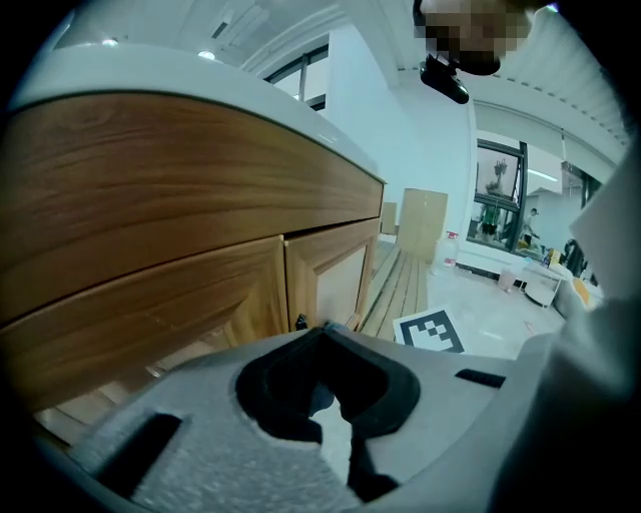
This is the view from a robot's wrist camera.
- distance from camera to the cabinet doors near 326,277?
- 18.3 centimetres
- What distance separates the point at 368,169 from the camera?
- 20.1 centimetres
- How much distance separates the camera from the point at 325,140?
- 11.3 centimetres
- For this image, is the camera closer to the point at 285,160 or not, when compared with the point at 428,138?
- yes
- Camera distance of the point at 348,270?
- 24.1 centimetres
